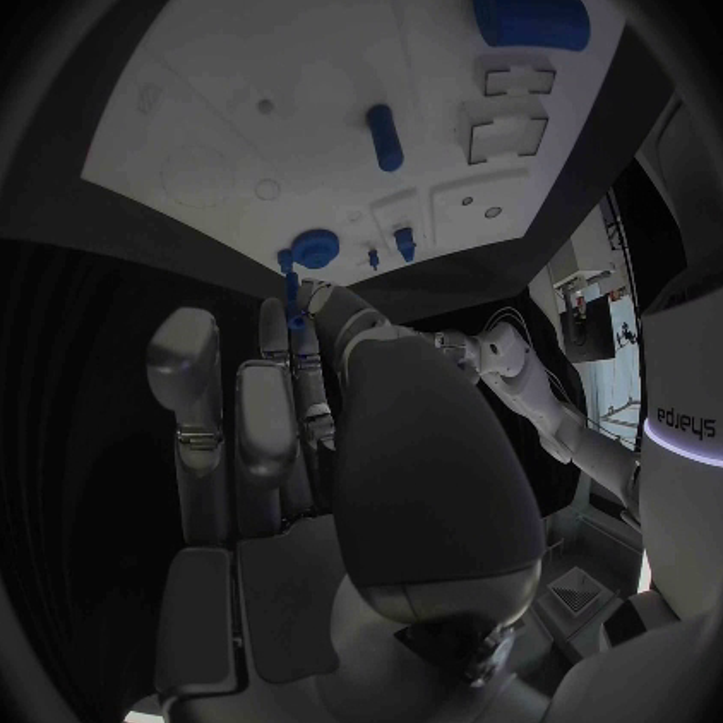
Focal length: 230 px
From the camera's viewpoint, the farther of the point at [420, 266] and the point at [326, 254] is the point at [420, 266].
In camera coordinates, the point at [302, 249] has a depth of 25.8 cm.
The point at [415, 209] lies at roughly 24.3 cm from the camera.
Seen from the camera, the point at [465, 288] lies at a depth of 56.6 cm.
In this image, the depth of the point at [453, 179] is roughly 20.2 cm.
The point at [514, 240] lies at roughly 33.4 cm from the camera.
